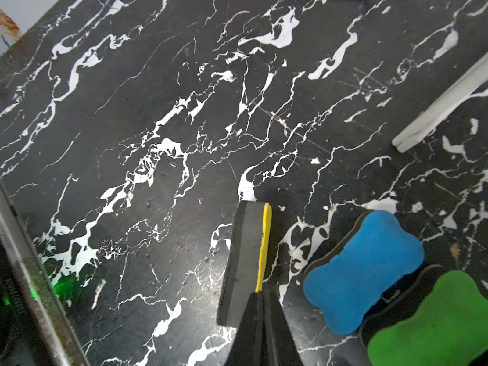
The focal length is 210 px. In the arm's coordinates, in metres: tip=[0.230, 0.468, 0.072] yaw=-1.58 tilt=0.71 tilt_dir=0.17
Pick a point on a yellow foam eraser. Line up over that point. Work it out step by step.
Yellow foam eraser: pixel (249, 253)
Where the gripper would land: (265, 302)
Error right in the image ≈ -0.017 m
Error up in the image ≈ 0.017 m
Image right, in the arm's axes = (cos(yaw), sin(yaw)) = (cos(-1.58), sin(-1.58)) = (-0.009, -1.000)
Image up, in the arm's axes = (-sin(yaw), cos(yaw)) = (1.000, -0.009)
Move = error right × image right + error up × image up = -0.017 × (-0.009, -1.000) + 0.017 × (1.000, -0.009) = (0.017, 0.017) m
Goal = tip + move = (0.230, 0.468) + (0.017, 0.017) = (0.247, 0.485) m
Length of the move = √(0.017² + 0.017²) = 0.024 m
Already lined up (within 0.02 m)? 0.024 ≥ 0.02, so no
